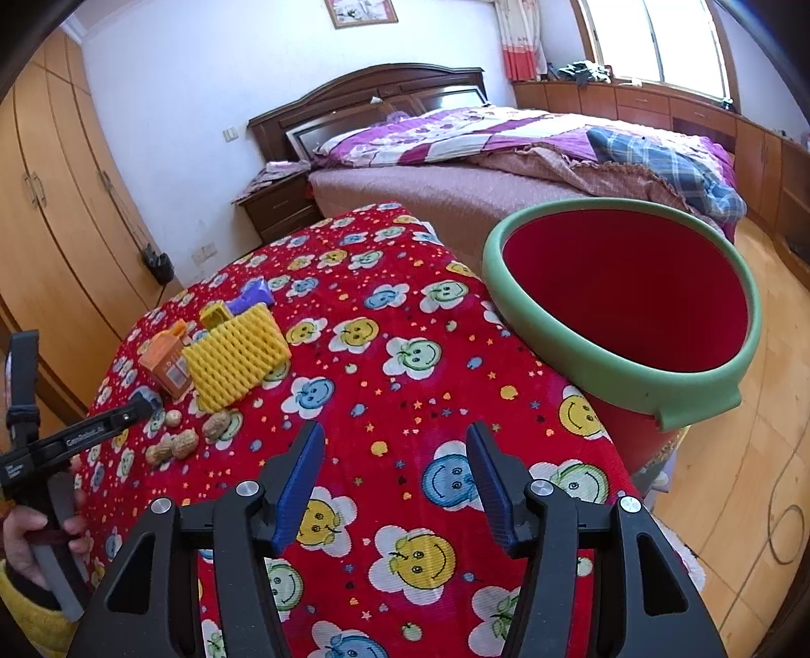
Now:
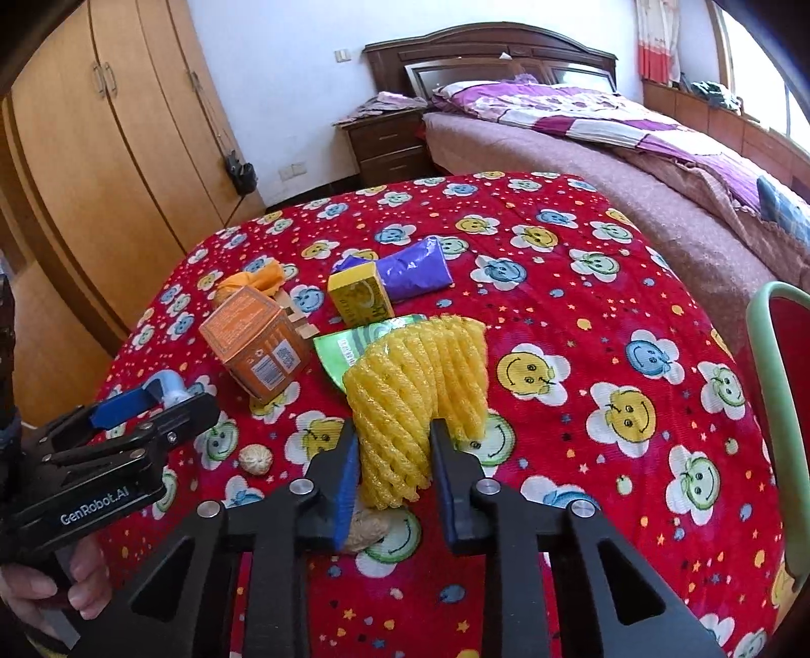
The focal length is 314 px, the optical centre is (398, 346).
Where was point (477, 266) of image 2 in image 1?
[291, 288]
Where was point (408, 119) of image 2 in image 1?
[295, 183]
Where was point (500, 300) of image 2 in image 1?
[298, 301]
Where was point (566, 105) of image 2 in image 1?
[434, 131]
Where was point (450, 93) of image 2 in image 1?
[328, 150]
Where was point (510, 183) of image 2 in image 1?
[333, 225]
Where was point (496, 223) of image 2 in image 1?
[312, 257]
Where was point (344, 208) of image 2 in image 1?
[225, 277]
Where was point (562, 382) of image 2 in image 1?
[320, 330]
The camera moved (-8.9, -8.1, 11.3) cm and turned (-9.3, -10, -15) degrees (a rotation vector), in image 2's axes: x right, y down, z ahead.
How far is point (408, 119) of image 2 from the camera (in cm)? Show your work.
Same point in image 1: (295, 183)
Lens distortion: too large to triangulate
Depth by eye ≈ 135.2 cm
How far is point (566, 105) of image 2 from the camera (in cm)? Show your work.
Same point in image 1: (434, 131)
Lens distortion: too large to triangulate
Depth by eye ≈ 107.9 cm
